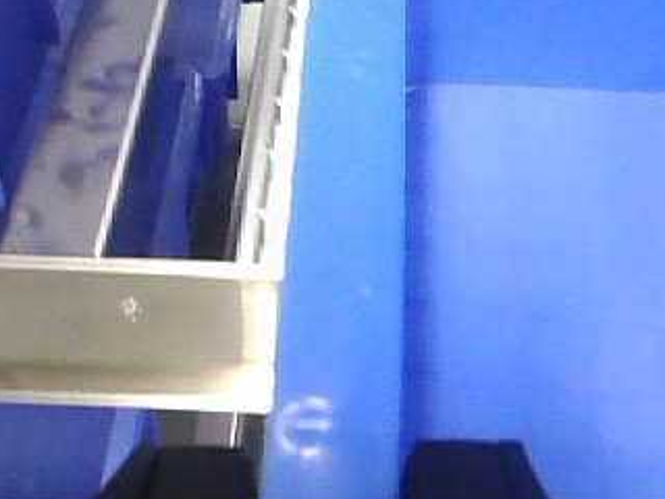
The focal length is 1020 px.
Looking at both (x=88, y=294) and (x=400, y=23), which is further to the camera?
(x=88, y=294)

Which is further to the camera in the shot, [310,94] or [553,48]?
[553,48]

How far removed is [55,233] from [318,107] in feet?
0.94

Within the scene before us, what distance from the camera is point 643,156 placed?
332mm

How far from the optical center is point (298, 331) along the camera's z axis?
0.378 feet

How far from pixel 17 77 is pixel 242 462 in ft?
1.07

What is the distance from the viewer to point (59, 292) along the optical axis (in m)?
0.38

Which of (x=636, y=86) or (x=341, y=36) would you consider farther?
(x=636, y=86)

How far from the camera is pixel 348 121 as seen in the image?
0.12 meters

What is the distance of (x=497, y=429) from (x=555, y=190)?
86 mm

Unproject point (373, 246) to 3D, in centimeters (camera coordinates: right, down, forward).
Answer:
(0.5, 0.0, 11.7)

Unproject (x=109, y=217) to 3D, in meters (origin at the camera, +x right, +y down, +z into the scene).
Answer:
(-0.087, -0.012, 0.397)

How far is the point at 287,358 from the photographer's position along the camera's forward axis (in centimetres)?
11.6

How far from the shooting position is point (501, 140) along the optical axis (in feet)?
1.13

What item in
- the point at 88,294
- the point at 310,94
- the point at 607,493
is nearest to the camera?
the point at 310,94

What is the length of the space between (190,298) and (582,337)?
0.15 m

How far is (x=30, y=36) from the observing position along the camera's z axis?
0.40m

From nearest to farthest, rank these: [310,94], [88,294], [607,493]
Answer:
[310,94]
[607,493]
[88,294]

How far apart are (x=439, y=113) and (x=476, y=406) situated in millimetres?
114

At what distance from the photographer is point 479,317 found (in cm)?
31.7

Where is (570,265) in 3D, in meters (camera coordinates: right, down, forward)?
(0.074, 0.005, 0.321)

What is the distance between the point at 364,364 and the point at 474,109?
0.26 metres

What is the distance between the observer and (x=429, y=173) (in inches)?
13.74
